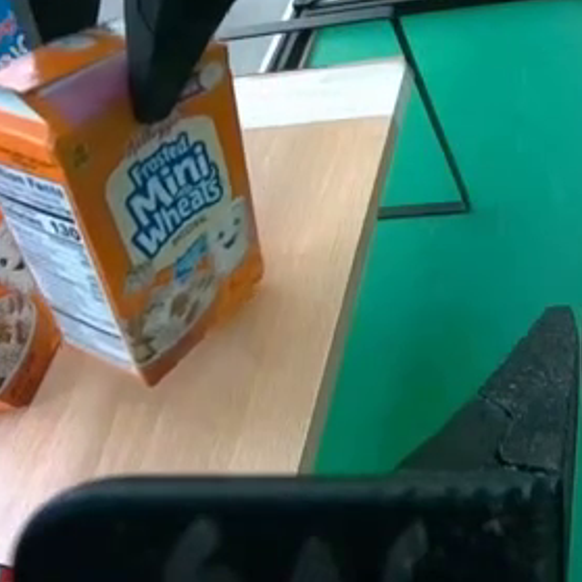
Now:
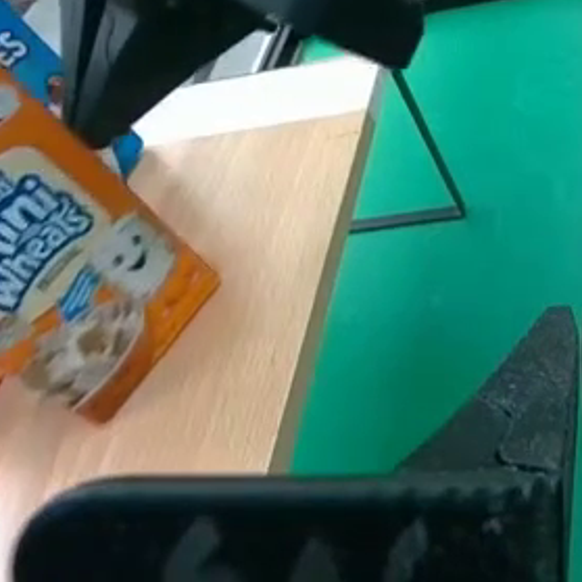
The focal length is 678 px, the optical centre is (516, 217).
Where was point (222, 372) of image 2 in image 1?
[262, 349]
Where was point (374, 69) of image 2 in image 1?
[399, 77]
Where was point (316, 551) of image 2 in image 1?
on the gripper
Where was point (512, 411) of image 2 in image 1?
on the gripper
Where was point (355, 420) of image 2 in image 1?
[363, 395]
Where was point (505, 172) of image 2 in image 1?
[509, 171]
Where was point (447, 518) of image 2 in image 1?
on the gripper
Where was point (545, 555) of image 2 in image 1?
on the gripper
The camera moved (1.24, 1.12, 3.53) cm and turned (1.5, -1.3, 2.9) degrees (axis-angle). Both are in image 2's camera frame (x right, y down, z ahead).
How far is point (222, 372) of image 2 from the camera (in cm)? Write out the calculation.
Match in image 1: (262, 349)
Lens distortion: small
With the camera's turn undone = (262, 349) rotated by (-1.5, 1.3, -2.9) degrees = (285, 379)
Disparity in x = 285 - 222 = 63 px
Pixels from centre = 285 - 516 = -231 px
Depth = (focal length * move right - pixels from centre * move ahead) / disparity = (678 * 1.24 - (-231) * 3.53) / 63 = (840.72 - (-815.43)) / 63 = 1656.15 / 63 = 26.3 cm
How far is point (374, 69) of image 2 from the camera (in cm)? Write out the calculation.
Match in image 1: (399, 77)
Lens distortion: small
With the camera's turn undone = (399, 77) rotated by (-1.5, 1.3, -2.9) degrees = (409, 102)
Disparity in x = 409 - 374 = 35 px
Pixels from centre = 409 - 516 = -107 px
Depth = (focal length * move right - pixels from centre * move ahead) / disparity = (678 * 1.24 - (-107) * 3.53) / 35 = (840.72 - (-377.71)) / 35 = 1218.43 / 35 = 34.8 cm
